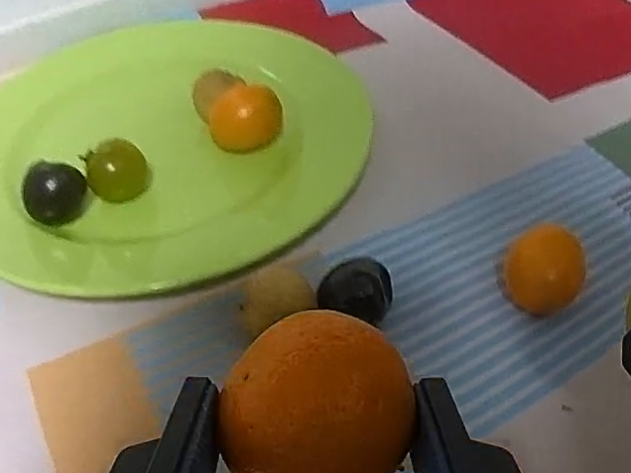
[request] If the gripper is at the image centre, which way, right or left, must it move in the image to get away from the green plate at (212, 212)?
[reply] right
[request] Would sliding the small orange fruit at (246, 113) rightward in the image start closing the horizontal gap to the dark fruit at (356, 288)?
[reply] yes
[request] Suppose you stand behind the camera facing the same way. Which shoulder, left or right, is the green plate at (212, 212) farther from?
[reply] right
